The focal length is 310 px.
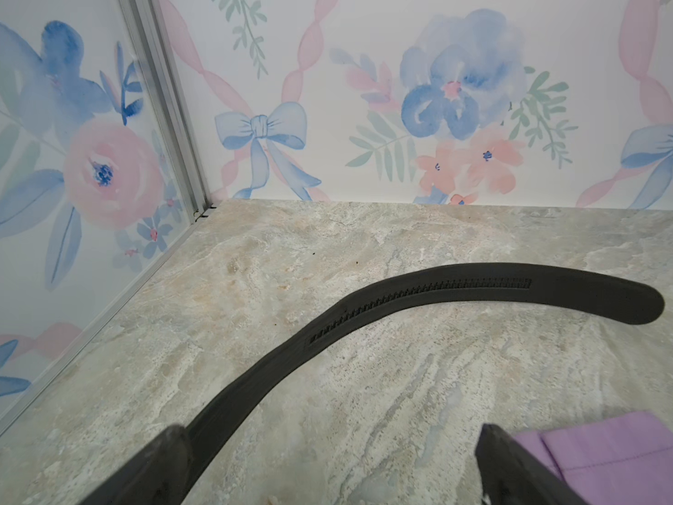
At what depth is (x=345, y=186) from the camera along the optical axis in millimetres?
489

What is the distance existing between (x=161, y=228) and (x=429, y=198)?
409mm

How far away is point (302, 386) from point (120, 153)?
1.180ft

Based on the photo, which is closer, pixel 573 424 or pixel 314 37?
pixel 573 424

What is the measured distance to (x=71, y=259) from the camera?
0.33m

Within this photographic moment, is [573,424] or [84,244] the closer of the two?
[573,424]

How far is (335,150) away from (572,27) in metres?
0.31

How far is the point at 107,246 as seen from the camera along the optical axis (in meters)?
0.37

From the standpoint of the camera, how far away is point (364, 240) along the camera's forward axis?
0.38 m

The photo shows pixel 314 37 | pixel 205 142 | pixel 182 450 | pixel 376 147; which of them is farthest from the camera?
pixel 205 142

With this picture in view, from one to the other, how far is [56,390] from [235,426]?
158 mm

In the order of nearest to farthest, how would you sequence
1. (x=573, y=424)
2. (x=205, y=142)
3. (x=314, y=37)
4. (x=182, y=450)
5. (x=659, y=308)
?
(x=182, y=450), (x=573, y=424), (x=659, y=308), (x=314, y=37), (x=205, y=142)

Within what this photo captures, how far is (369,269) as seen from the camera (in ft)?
1.10

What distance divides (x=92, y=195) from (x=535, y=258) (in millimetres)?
501

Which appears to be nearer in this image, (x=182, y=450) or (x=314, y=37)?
(x=182, y=450)

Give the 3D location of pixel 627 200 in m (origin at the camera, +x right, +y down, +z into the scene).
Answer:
(0.418, -0.070, 0.445)

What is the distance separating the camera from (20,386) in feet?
0.92

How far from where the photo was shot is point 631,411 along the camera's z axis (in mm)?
202

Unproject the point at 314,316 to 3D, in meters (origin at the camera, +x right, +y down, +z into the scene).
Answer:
(-0.020, 0.056, 0.284)

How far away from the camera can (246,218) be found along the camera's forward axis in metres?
0.44

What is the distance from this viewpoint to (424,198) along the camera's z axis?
0.48 metres

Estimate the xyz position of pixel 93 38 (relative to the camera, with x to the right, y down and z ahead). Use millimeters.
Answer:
(-272, -224, 349)

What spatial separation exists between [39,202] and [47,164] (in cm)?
3.7
